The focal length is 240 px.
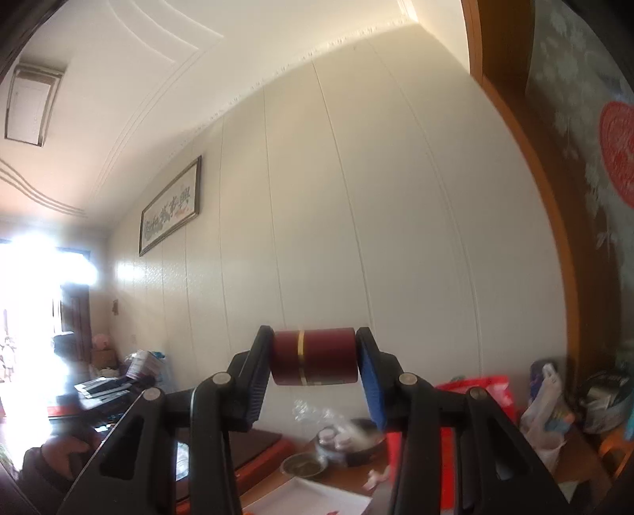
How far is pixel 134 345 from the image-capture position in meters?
1.91

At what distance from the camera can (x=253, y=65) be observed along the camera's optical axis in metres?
1.19

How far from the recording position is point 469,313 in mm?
706

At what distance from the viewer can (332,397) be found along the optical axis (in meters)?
0.91

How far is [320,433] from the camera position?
0.68 meters

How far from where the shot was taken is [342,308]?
0.93 meters

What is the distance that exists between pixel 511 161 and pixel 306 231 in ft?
3.03

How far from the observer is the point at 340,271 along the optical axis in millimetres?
953

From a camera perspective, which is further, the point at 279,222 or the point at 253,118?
the point at 253,118

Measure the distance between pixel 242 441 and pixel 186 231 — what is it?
1.35m

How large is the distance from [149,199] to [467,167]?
8.299 feet

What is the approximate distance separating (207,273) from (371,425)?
46.02 inches

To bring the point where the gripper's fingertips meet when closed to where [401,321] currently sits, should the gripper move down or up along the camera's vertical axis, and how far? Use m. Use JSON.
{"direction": "down", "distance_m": 0.156}

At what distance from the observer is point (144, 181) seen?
1.98 meters

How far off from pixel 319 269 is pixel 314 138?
642mm

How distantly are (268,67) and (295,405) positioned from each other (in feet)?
6.41

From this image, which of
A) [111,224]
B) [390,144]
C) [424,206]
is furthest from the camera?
[111,224]

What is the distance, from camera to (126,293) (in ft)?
6.83

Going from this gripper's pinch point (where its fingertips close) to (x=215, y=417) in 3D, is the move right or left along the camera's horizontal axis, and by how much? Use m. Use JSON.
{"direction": "left", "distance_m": 0.029}

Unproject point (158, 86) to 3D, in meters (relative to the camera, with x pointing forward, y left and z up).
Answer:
(1.152, 1.163, 1.348)

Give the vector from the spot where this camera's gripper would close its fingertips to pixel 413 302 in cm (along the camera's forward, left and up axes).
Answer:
(67.8, -34.4, -8.8)

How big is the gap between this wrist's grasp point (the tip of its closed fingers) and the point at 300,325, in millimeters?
910

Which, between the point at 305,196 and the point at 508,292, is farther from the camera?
the point at 305,196

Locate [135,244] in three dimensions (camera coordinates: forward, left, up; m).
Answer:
(2.015, 1.843, 0.240)

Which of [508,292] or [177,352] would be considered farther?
[177,352]

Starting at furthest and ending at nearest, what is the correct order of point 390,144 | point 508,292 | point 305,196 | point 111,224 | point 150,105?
point 111,224
point 150,105
point 305,196
point 390,144
point 508,292

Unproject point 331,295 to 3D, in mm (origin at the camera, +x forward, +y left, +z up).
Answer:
(962, -64, -111)
